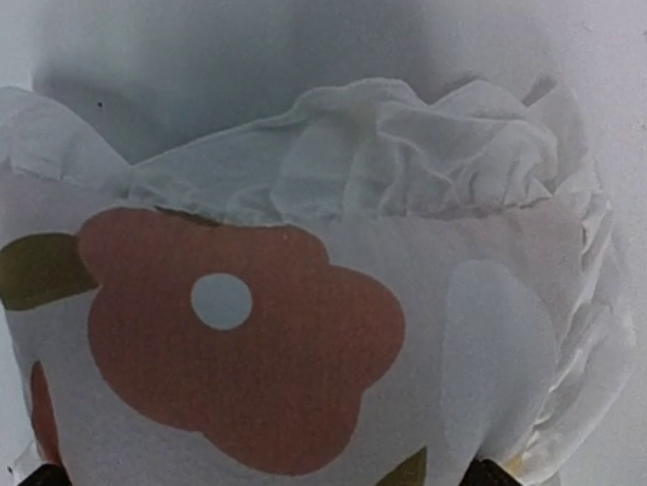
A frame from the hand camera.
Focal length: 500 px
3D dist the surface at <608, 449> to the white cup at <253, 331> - not in frame
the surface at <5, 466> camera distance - 158 millimetres
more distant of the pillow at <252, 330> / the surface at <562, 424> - the surface at <562, 424>
